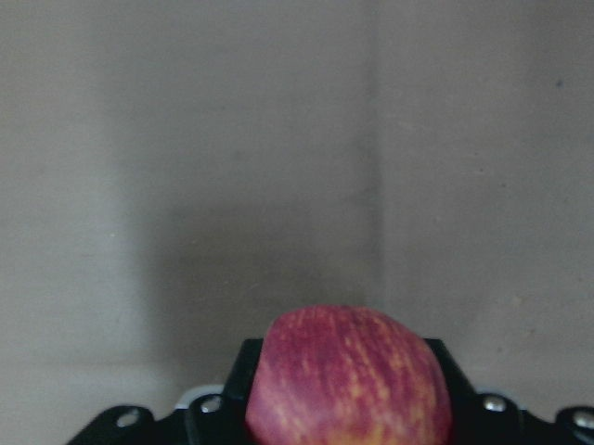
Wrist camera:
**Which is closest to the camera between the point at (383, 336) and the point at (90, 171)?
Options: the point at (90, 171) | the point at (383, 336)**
the point at (383, 336)

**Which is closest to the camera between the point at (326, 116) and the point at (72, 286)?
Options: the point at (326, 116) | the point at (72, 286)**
the point at (326, 116)

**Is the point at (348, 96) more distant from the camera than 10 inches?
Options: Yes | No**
No

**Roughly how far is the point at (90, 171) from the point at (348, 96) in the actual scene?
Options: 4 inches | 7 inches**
4 inches

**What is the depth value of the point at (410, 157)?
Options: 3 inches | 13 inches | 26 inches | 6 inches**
6 inches

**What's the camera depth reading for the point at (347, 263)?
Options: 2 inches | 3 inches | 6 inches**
6 inches

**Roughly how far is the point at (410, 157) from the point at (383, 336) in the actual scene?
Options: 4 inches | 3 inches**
3 inches

